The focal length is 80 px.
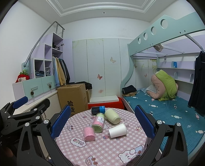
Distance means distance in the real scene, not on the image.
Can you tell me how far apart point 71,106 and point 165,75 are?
73.55 inches

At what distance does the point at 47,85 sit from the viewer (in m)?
1.06

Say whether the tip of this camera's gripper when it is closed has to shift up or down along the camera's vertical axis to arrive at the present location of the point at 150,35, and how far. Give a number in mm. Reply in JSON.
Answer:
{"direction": "up", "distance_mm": 697}

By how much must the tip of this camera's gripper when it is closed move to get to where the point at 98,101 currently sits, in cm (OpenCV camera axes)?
(-7.9, 34.9, 150.2)

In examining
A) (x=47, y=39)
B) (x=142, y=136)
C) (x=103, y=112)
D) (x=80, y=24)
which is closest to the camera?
(x=142, y=136)

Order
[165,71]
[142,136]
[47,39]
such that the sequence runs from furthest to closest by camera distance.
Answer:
[165,71]
[47,39]
[142,136]

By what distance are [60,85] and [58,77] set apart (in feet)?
0.50

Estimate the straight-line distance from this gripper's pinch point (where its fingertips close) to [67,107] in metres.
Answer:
0.06

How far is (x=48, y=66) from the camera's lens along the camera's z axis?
1.21 metres

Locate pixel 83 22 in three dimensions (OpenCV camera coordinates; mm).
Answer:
(-522, -1660, 1631)

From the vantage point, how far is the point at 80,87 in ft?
3.91

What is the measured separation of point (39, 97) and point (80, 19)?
7.050ft

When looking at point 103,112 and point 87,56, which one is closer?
point 103,112

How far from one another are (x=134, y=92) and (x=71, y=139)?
5.208 feet

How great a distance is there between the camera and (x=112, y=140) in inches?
12.83

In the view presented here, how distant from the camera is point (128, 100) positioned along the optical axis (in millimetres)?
1455

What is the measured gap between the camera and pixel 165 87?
111.4 centimetres

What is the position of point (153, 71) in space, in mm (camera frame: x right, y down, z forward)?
(1410, -331, 1830)

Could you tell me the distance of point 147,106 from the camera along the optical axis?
1095mm

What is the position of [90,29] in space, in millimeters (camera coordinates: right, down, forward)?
(-305, -1367, 1678)

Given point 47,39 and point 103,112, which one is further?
point 47,39

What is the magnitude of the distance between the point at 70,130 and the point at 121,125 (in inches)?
12.40

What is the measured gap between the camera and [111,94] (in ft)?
6.34

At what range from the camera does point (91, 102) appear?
161.4 cm

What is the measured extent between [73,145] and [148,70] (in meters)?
2.16

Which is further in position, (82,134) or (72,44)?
(72,44)

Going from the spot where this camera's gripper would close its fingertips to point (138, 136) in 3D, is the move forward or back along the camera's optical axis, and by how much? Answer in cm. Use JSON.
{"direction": "forward", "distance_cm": 18.9}
